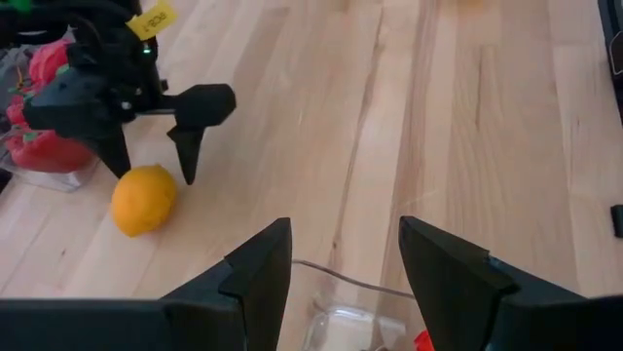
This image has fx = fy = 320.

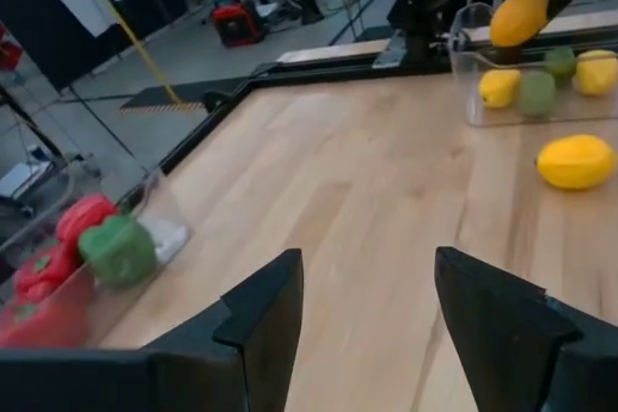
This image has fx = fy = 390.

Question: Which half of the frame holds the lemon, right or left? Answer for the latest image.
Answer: right

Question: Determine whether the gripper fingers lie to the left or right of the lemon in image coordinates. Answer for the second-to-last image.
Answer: right

